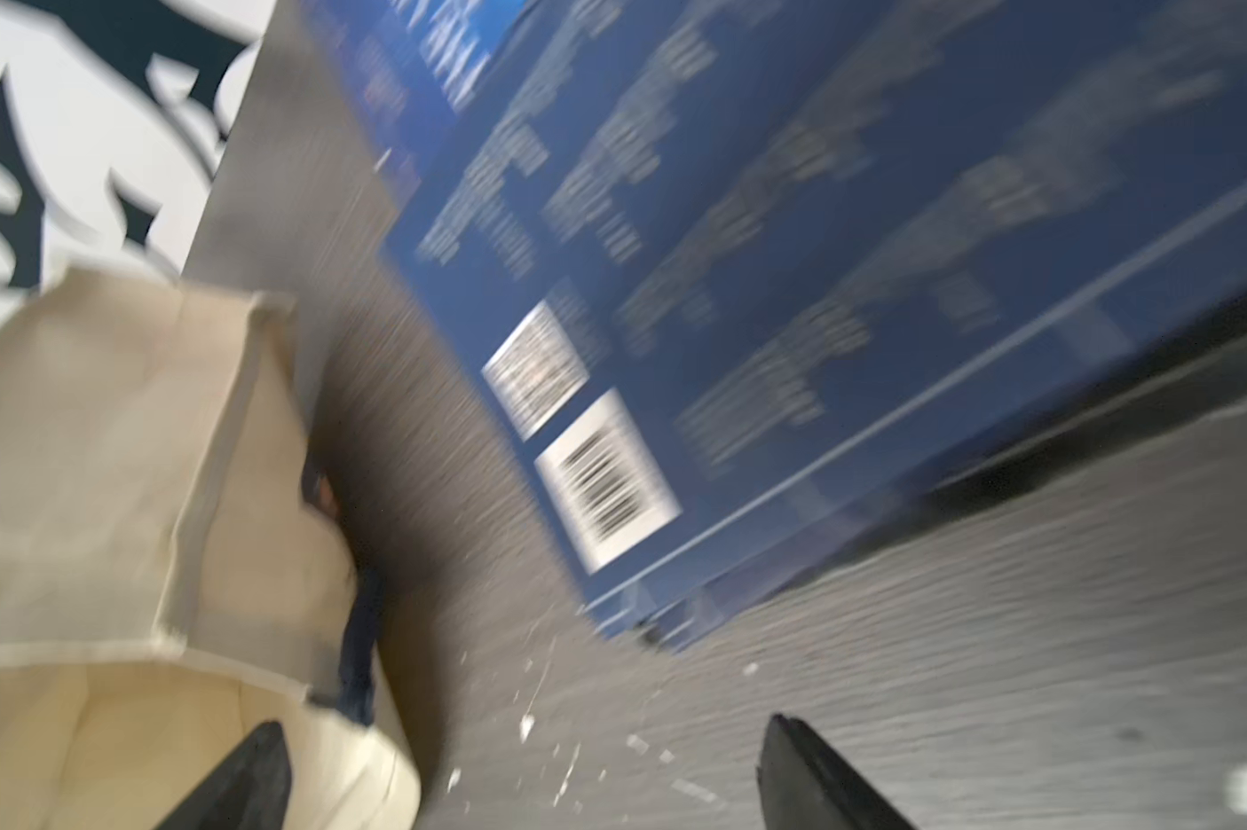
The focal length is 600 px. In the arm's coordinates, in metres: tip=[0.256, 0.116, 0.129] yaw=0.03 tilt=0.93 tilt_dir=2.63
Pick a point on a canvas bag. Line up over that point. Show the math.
Canvas bag: at (39, 604)
Where the gripper would land: (850, 585)
Gap right in the picture ≈ -0.226 m
Gap up in the picture ≈ -0.026 m
Picture right, in the arm's axes = (cos(yaw), sin(yaw)) = (cos(0.03), sin(0.03)) = (1.000, 0.030)
Picture up, in the arm's axes = (-sin(yaw), cos(yaw)) = (-0.030, 1.000)
Move = gap right × picture right + gap up × picture up = -0.226 × (1.000, 0.030) + (-0.026) × (-0.030, 1.000) = (-0.225, -0.033) m
Target = tip + move = (0.256, 0.116) + (-0.225, -0.033) = (0.031, 0.083) m
Distance to move = √((-0.225)² + (-0.033)²) = 0.227 m
Lined up before the move (within 0.02 m)? 0.227 ≥ 0.02, so no
